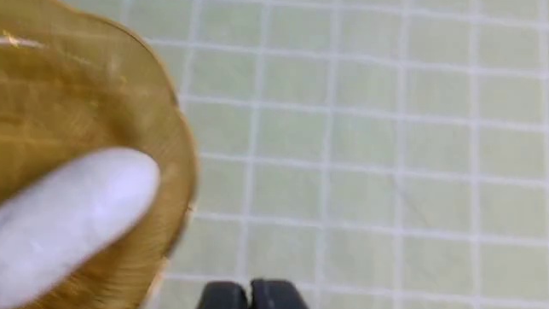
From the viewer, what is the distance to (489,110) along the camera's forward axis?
0.52 meters

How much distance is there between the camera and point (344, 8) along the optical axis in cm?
53.5

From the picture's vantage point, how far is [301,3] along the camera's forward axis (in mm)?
531

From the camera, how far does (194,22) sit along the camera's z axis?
517 millimetres

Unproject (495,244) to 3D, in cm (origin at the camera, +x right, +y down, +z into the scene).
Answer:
(13.6, 5.5, 49.0)

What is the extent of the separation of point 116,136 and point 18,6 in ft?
0.32

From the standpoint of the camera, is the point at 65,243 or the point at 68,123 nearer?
the point at 65,243

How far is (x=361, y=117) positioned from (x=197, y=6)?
134mm

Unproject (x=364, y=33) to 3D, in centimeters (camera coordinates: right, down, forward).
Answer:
(6.1, -8.2, 53.0)

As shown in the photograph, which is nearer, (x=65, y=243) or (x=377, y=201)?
(x=65, y=243)

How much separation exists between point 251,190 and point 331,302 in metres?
0.08

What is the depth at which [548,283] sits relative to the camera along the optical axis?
48.6 cm

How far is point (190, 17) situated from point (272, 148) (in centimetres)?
10.8

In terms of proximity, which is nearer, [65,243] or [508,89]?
[65,243]

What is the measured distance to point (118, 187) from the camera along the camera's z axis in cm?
42.3

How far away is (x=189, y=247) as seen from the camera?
46.5 centimetres

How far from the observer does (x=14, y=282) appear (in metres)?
0.40

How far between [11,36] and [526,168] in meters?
0.34

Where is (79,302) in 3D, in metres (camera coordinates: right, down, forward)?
(-0.108, 0.082, 0.426)

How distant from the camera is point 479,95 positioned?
52.5 centimetres

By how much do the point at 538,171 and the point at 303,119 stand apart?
0.15 metres
